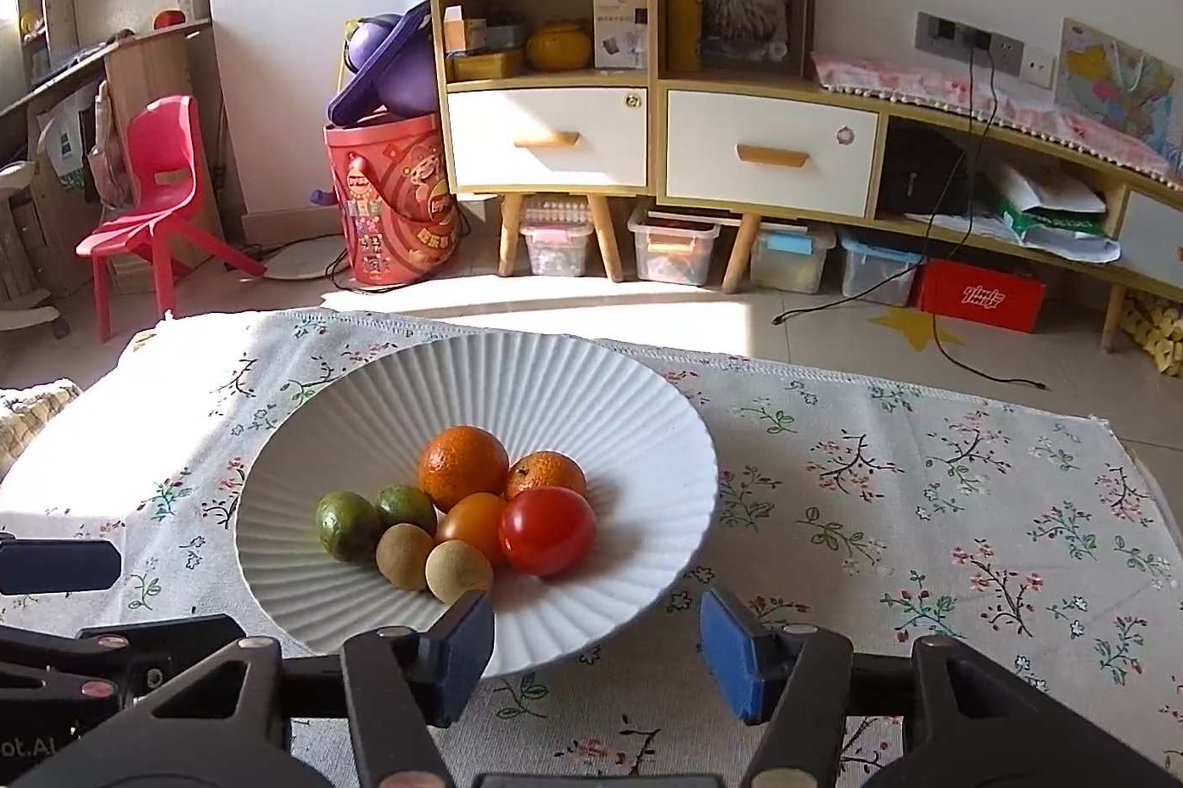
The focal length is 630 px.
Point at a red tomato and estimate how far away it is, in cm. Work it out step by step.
Position in the image: (547, 532)
Opposite edges: (502, 545), (593, 514)
Span in the image = √((593 − 502)² + (545 − 514)²) = 96 px
Actual span ≈ 3.7 cm
Depth = focal length × actual span / span in the image = 630 × 3.7 / 96 = 24.3 cm
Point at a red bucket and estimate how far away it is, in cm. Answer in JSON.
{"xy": [400, 218], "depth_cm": 116.0}
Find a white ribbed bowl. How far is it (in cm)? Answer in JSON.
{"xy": [575, 398], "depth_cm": 31.9}
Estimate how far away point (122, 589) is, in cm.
25.4
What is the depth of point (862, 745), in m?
0.20
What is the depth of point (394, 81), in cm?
101.5
